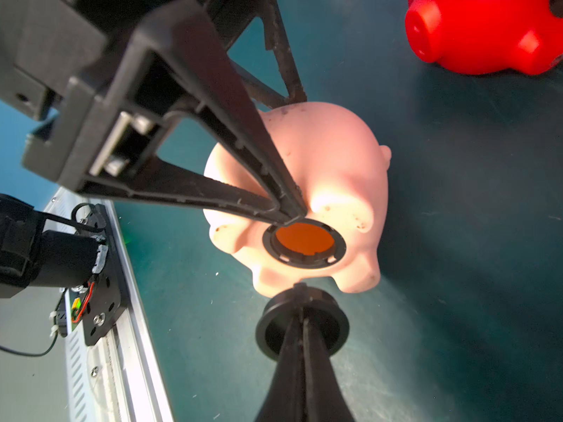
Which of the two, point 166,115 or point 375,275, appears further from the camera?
point 375,275

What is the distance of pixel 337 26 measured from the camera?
0.26 meters

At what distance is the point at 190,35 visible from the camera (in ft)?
0.18

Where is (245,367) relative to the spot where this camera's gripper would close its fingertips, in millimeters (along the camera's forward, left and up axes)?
(99, 35, -70)

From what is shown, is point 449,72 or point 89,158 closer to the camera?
point 89,158

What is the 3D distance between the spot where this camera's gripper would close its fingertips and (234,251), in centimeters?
5.2

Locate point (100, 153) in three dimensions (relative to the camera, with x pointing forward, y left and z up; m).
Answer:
(0.068, 0.050, 0.015)

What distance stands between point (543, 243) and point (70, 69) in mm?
219

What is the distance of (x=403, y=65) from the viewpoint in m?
0.20

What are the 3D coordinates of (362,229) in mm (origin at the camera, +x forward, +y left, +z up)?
(113, -40, -8)

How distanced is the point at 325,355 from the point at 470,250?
4.83 inches

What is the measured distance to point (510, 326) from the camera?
123mm

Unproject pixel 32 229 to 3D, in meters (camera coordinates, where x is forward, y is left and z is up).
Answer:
(0.283, 0.276, -0.019)

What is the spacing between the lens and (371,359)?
0.15 meters

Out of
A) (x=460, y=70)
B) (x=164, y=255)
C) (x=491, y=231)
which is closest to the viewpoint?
(x=491, y=231)

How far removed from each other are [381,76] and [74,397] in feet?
1.51

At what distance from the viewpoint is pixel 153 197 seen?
0.294 ft

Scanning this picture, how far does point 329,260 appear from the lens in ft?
0.43

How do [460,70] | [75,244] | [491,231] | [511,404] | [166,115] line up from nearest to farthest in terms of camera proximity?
[166,115] < [511,404] < [491,231] < [460,70] < [75,244]

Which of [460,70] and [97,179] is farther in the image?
[460,70]

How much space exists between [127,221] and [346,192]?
0.36 meters

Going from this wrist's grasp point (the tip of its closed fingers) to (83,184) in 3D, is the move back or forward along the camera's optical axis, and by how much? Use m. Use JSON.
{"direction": "back", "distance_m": 0.020}

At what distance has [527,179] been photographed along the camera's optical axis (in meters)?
0.14

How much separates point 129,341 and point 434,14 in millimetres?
390

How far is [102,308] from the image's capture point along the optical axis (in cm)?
30.3

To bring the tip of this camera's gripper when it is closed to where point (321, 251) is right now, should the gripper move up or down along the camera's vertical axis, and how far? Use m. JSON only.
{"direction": "up", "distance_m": 0.026}

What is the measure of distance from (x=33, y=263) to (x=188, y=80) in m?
0.35
